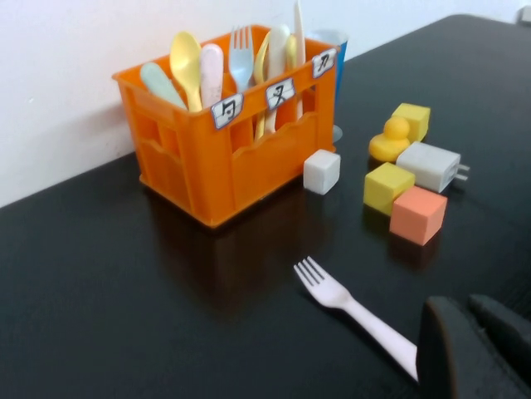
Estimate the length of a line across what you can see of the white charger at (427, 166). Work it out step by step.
Physical span ≈ 7.5 cm
Edge pixels: (398, 156), (466, 179)
Span in pixels = √((466 - 398)² + (179 - 156)²) = 72 px
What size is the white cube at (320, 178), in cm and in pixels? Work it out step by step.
Physical span ≈ 5.0 cm
Edge pixels: (320, 194), (322, 150)
Span in pixels = √((322 - 320)² + (194 - 150)²) = 44 px
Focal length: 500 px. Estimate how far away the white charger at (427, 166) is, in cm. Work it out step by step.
Depth = focal length × physical span / span in pixels = 500 × 7.5 / 72 = 52.1 cm
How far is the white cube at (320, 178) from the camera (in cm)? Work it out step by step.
Depth = focal length × physical span / span in pixels = 500 × 5.0 / 44 = 56.8 cm
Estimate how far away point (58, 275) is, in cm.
47.5
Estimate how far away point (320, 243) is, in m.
0.484
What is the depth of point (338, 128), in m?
0.662
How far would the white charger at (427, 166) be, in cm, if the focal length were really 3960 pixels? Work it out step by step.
Depth = focal length × physical span / span in pixels = 3960 × 7.5 / 72 = 412.5 cm
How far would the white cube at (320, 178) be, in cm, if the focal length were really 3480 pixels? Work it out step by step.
Depth = focal length × physical span / span in pixels = 3480 × 5.0 / 44 = 395.5 cm
